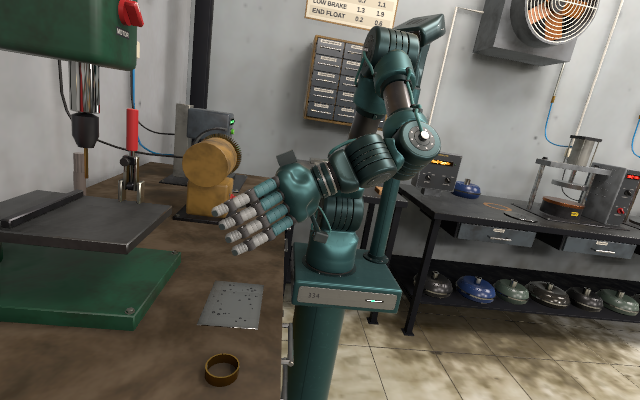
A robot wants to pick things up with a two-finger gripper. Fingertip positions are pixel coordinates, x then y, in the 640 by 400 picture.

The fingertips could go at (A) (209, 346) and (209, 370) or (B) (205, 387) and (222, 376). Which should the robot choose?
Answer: B

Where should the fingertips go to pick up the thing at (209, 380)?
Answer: [[217, 397], [224, 370]]

